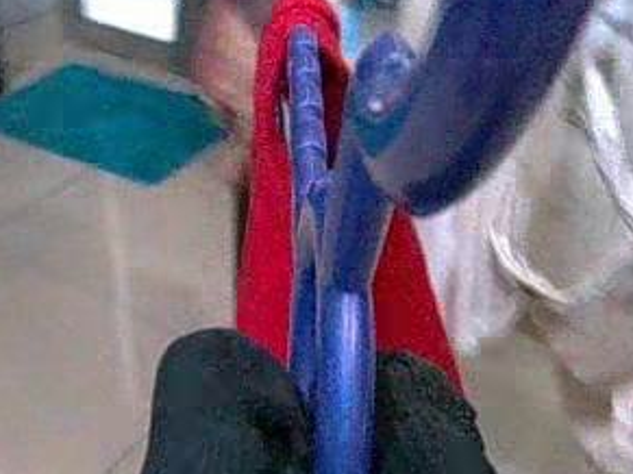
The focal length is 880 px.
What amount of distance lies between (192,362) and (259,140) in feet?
0.28

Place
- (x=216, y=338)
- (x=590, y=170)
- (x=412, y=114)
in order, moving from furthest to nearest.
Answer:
(x=590, y=170) > (x=216, y=338) > (x=412, y=114)

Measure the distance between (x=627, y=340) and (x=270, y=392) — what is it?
1.884 ft

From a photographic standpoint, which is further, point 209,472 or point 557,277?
point 557,277

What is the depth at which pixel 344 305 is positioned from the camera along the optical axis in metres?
0.08

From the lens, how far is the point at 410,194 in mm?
58

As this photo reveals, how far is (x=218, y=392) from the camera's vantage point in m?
0.07

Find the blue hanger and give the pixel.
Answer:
[333, 346]

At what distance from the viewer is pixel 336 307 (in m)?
0.08

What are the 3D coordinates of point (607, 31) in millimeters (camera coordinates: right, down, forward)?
(196, -138, 626)

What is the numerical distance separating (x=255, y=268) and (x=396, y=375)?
7.4cm

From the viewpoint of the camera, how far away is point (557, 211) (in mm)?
672

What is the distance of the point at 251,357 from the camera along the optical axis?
0.08 m

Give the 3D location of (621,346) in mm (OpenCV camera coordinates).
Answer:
(205, 75, 611)

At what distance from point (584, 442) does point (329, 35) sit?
22.21 inches

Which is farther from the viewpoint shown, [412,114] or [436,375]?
[436,375]

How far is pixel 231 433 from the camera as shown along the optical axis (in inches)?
2.68

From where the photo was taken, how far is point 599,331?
60.7 centimetres
